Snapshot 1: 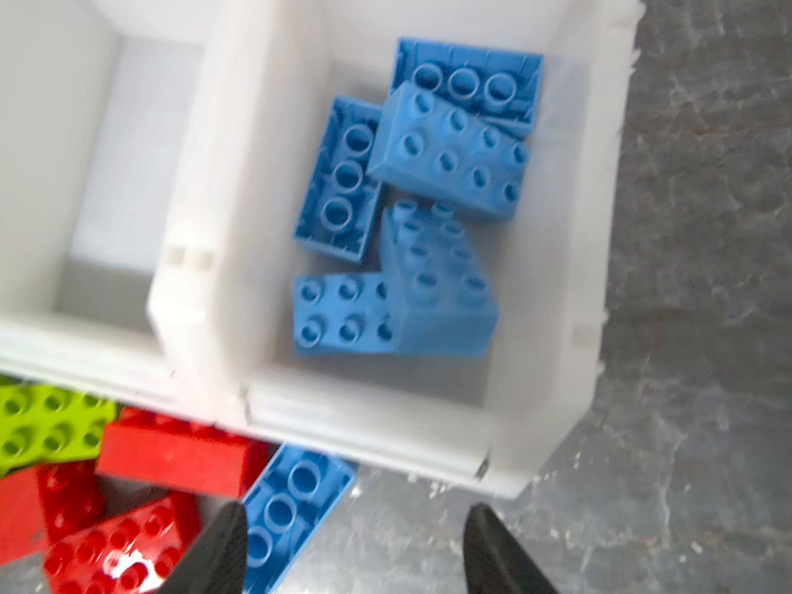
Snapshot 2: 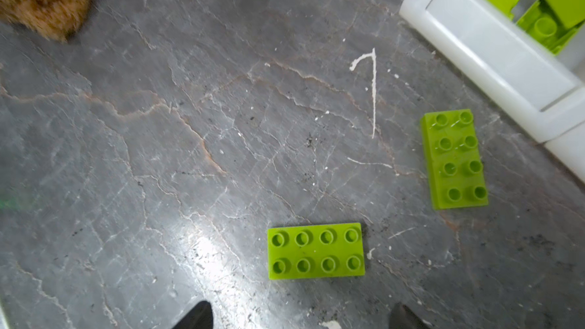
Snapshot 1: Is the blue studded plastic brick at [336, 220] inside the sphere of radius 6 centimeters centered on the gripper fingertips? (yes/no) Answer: no
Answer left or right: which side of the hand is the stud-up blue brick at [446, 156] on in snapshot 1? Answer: right
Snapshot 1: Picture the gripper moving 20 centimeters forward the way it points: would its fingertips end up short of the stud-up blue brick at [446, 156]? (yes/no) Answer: no
